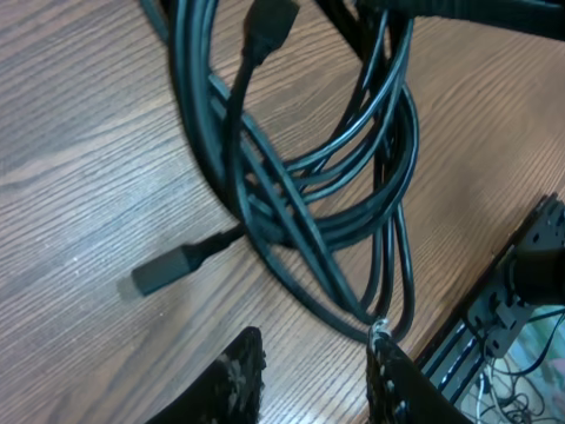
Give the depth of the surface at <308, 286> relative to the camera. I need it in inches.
The surface at <308, 286> sits about 15 in away.

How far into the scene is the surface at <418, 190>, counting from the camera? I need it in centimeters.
Estimated at 44 cm.

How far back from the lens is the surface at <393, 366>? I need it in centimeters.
Estimated at 7 cm.

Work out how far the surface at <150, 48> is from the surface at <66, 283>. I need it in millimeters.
It comes to 224 mm.

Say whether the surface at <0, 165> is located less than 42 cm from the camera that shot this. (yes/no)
Yes.

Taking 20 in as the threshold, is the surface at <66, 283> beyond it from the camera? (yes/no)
No.

